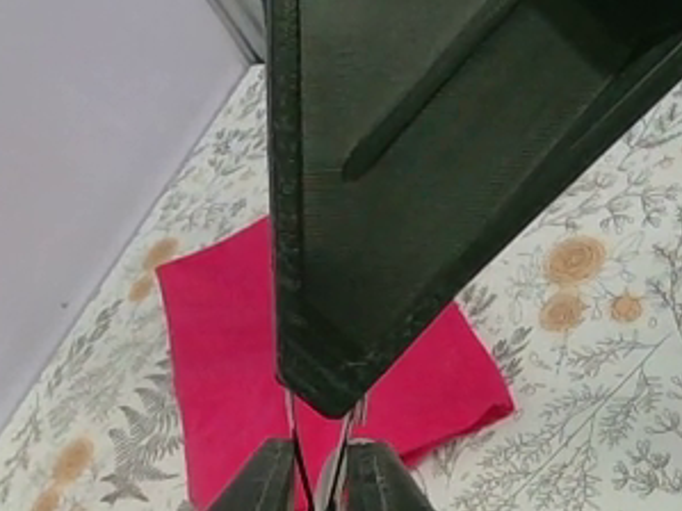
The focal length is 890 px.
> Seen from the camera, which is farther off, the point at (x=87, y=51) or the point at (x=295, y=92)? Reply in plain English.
The point at (x=87, y=51) is further.
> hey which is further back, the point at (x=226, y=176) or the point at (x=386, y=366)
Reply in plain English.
The point at (x=226, y=176) is further away.
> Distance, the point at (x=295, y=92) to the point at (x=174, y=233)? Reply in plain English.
I get 71.9 centimeters.
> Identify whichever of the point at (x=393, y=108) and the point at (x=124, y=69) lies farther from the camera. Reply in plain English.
I think the point at (x=124, y=69).
